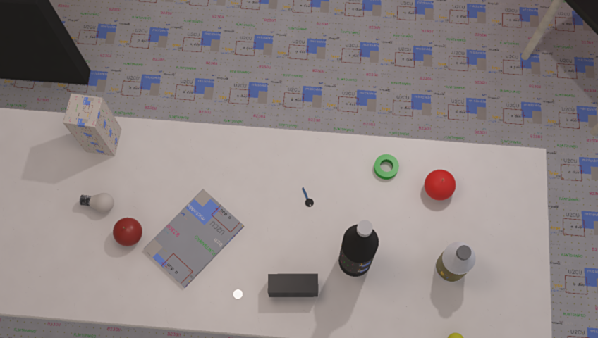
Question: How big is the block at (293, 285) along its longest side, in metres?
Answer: roughly 0.11 m

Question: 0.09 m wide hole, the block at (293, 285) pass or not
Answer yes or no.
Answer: yes

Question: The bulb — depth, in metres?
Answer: roughly 1.70 m

